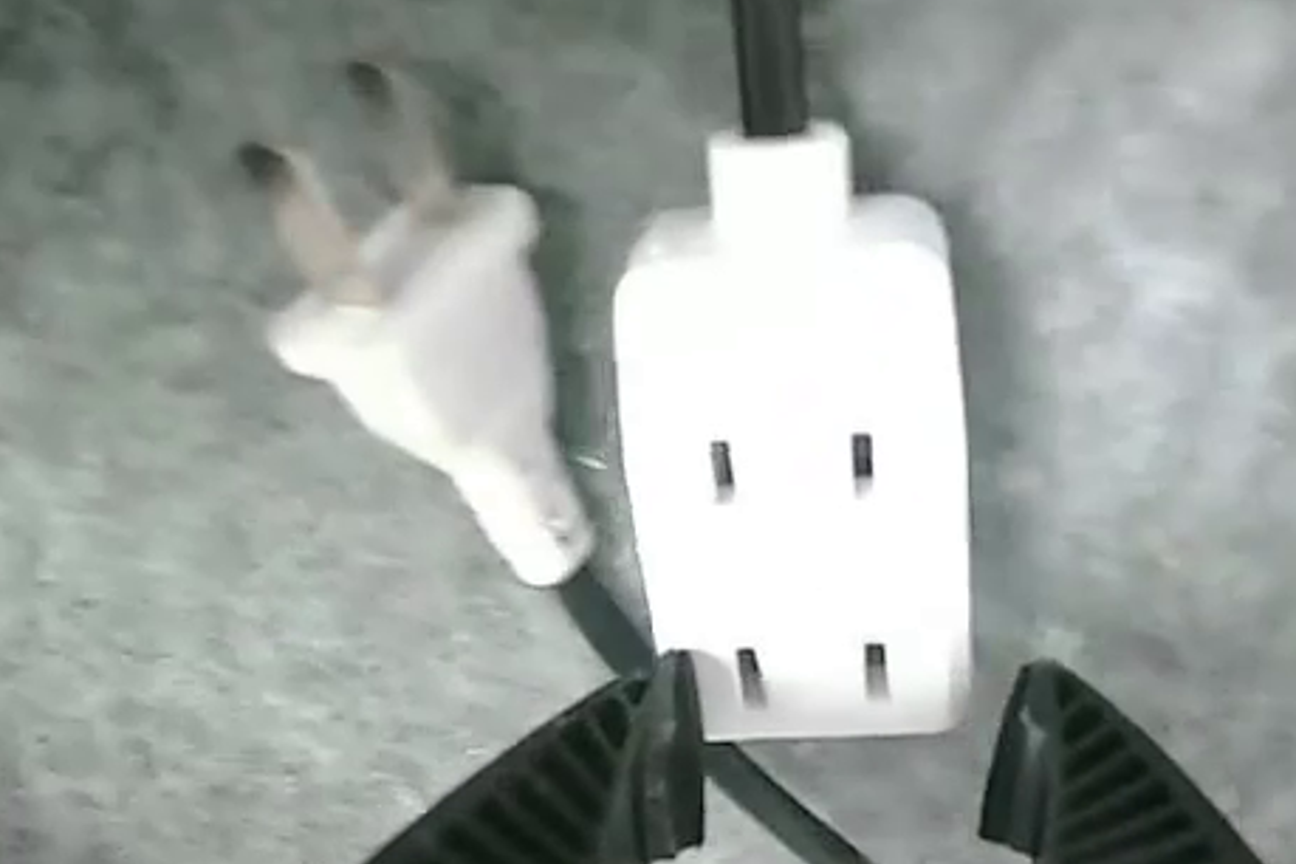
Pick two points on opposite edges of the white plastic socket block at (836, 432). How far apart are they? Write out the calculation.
Real span ~ 2.9 cm
Endpoints: (622, 448), (963, 423)
Apparent span = sqrt((963 - 622)**2 + (448 - 423)**2) = 342 px
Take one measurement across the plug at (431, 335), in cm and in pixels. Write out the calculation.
Real span ~ 2.4 cm
Endpoints: (355, 413), (539, 225)
Apparent span = sqrt((539 - 355)**2 + (413 - 225)**2) = 263 px
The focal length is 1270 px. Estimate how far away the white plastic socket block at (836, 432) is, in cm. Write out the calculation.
Distance from the camera = focal length * real span / apparent span = 1270 * 2.9 / 342 = 10.8 cm
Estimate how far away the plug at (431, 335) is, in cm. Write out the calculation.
Distance from the camera = focal length * real span / apparent span = 1270 * 2.4 / 263 = 11.6 cm
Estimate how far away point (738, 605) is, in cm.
11.7
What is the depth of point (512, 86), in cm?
11.3
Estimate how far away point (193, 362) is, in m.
0.129
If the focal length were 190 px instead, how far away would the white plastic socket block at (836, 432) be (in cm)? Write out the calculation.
Distance from the camera = focal length * real span / apparent span = 190 * 2.9 / 342 = 1.6 cm
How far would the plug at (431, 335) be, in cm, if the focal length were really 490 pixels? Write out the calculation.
Distance from the camera = focal length * real span / apparent span = 490 * 2.4 / 263 = 4.5 cm
